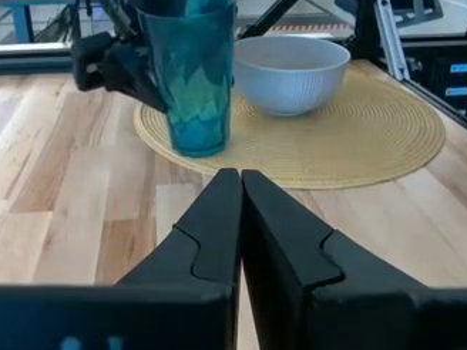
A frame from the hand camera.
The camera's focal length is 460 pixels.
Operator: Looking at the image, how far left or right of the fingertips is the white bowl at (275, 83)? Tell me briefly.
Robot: Just about 0.070 m to the right.
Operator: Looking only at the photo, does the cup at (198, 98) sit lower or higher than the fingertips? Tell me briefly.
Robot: The cup at (198, 98) is higher in the photo.
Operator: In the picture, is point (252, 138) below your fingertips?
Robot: No.
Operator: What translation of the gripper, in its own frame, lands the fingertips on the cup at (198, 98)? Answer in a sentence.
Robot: It's 0.017 m to the left, 0.078 m down and 0.314 m forward.
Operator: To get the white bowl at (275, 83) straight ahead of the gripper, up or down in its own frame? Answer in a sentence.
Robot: It's down in the gripper's frame.
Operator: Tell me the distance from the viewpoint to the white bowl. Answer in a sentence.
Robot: That's 0.529 m.
